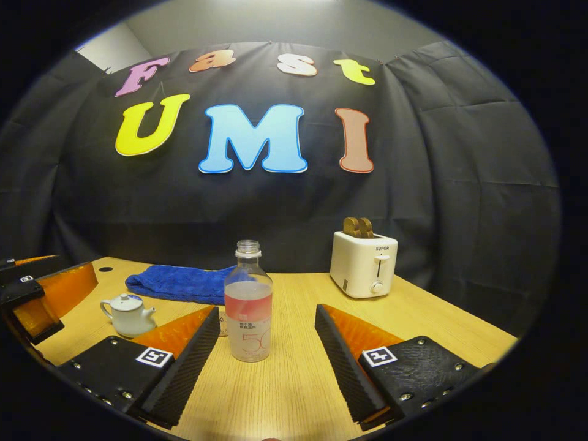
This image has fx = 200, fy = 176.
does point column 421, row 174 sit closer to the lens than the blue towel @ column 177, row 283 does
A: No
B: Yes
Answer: A
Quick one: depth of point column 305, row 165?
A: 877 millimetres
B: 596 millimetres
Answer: B
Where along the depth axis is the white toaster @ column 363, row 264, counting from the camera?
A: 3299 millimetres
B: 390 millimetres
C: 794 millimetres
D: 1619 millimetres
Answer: B
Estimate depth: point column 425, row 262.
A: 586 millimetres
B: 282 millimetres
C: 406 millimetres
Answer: A
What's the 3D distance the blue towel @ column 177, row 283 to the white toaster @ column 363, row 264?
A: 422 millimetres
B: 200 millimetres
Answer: A
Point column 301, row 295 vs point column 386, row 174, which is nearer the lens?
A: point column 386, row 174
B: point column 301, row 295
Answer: B
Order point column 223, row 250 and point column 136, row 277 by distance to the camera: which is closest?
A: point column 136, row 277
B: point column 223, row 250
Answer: A
